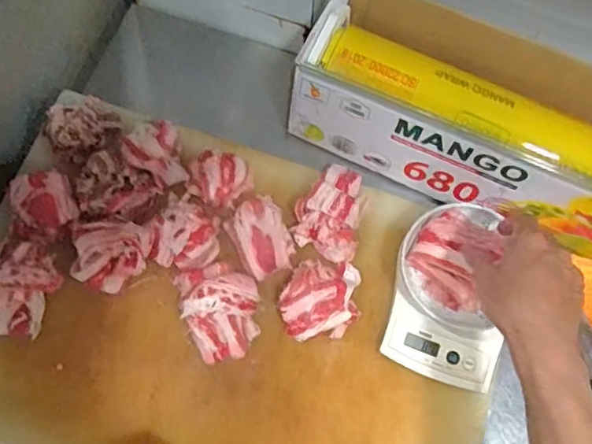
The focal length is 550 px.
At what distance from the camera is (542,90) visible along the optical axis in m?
0.61

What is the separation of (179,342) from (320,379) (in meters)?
0.16

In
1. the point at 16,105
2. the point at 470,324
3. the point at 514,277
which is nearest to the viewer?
the point at 514,277

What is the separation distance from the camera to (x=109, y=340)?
0.59 m

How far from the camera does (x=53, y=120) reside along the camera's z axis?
622 mm

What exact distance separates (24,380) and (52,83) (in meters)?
0.36

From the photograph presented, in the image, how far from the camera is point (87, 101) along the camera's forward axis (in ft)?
2.12

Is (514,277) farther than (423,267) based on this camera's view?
No

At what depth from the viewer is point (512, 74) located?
62.3 cm

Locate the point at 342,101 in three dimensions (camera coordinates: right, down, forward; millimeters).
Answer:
(49, -128, 584)

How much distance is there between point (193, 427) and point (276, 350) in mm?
116

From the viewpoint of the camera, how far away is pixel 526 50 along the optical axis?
1.985ft

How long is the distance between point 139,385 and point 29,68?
0.39m

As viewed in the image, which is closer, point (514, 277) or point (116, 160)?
point (514, 277)

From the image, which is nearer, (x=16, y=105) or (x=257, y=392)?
(x=257, y=392)

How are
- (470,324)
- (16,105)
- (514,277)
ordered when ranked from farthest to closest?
1. (16,105)
2. (470,324)
3. (514,277)

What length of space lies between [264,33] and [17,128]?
33.3cm

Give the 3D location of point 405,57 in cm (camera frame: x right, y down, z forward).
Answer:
(12.2, -18.4, 60.8)

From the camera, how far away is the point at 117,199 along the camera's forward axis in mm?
619

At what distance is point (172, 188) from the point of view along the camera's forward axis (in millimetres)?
644

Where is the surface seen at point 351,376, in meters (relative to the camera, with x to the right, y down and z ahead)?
(0.060, 0.166, 0.587)

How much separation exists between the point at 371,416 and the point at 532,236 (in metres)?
0.25

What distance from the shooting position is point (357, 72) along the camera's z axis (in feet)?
1.96
